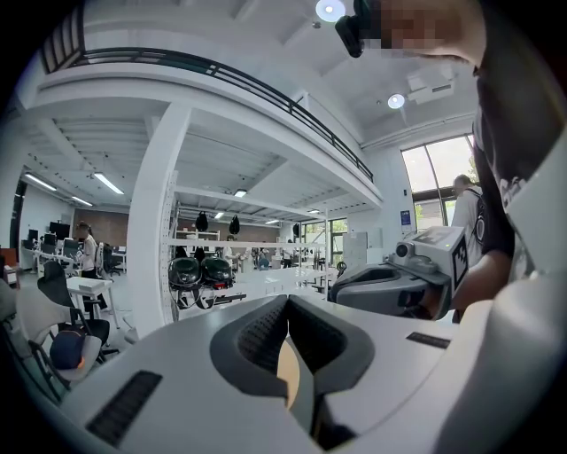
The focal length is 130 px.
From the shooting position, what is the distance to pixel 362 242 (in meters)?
3.982

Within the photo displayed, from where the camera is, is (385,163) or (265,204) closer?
(265,204)

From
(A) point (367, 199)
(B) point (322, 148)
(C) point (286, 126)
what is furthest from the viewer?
(A) point (367, 199)

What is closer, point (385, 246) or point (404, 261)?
point (404, 261)

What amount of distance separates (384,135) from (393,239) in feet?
11.734

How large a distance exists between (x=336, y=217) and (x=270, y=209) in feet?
13.331

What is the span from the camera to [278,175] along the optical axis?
9.037ft

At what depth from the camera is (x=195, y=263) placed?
1.102 meters

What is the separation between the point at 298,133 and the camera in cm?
167.1

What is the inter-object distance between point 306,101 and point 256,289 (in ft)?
13.118

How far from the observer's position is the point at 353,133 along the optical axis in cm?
368.0

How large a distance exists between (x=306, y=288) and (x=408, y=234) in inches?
137.99

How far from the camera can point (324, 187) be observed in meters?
3.322

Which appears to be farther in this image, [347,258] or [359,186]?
[347,258]

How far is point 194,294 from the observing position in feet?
2.949

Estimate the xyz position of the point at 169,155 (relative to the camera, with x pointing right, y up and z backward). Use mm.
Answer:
(-898, 550, -781)

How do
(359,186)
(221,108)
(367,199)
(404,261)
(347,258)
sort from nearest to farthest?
(404,261), (221,108), (359,186), (367,199), (347,258)

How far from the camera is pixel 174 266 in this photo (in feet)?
3.093

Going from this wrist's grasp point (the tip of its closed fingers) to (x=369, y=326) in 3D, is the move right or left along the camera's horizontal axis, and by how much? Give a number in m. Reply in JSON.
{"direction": "right", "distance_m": 0.037}

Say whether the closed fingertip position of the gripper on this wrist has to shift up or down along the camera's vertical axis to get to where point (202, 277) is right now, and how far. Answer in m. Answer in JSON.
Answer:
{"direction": "down", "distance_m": 0.427}

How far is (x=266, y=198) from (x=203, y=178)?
1.869 m

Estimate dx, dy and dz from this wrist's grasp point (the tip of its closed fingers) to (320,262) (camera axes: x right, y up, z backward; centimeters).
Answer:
(85.9, -85.6, -308.0)

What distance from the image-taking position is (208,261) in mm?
1258

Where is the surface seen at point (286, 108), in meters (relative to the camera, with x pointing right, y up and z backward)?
(0.026, 2.083, -1.928)

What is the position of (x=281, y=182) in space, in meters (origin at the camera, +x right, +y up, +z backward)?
(-0.091, 1.042, -3.081)

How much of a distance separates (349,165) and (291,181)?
4.333ft

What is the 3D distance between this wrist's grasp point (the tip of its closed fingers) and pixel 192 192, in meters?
1.227
